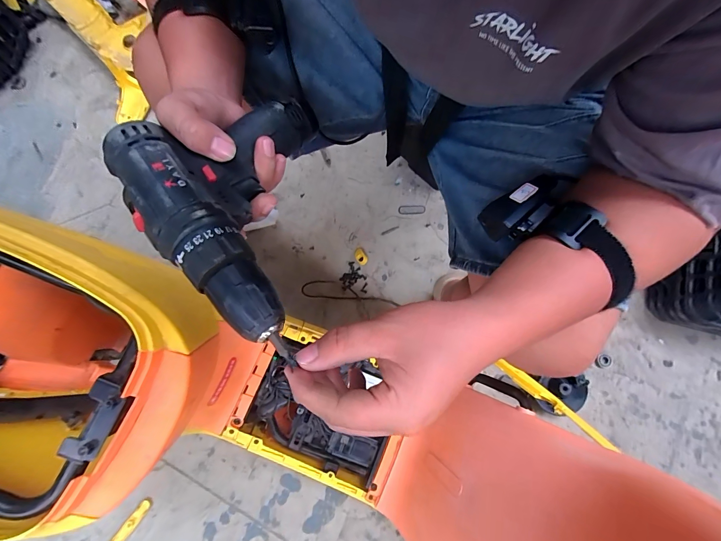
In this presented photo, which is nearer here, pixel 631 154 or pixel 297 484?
pixel 631 154

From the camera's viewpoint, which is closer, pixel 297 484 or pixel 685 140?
pixel 685 140

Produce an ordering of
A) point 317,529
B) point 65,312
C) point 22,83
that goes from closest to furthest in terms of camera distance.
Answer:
point 65,312
point 317,529
point 22,83

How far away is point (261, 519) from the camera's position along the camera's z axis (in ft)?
2.470

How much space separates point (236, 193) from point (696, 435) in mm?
1101

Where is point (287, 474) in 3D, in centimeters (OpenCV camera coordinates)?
(-17.4, 48.6, 77.1)

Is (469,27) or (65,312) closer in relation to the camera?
(469,27)

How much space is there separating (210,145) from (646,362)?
3.329 feet

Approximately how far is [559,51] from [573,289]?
0.167 meters

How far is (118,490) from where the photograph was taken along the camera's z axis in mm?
314

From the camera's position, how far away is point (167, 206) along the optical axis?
208mm

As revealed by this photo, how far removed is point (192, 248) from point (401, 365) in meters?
0.150

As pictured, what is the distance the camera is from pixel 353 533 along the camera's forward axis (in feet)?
2.457

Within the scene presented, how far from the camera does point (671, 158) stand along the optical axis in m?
0.222

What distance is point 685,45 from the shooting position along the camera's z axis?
0.593ft

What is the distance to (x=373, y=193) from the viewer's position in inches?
34.75

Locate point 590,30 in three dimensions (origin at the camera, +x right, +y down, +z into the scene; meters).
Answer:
(0.144, -0.149, 0.202)

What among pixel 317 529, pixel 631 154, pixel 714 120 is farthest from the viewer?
pixel 317 529

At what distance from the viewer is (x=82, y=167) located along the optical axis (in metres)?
0.913

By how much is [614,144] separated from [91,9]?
137.7 cm

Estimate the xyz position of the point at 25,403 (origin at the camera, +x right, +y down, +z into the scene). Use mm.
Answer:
(-448, 177, 432)

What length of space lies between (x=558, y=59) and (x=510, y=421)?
0.475m

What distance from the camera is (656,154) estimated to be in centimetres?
22.7
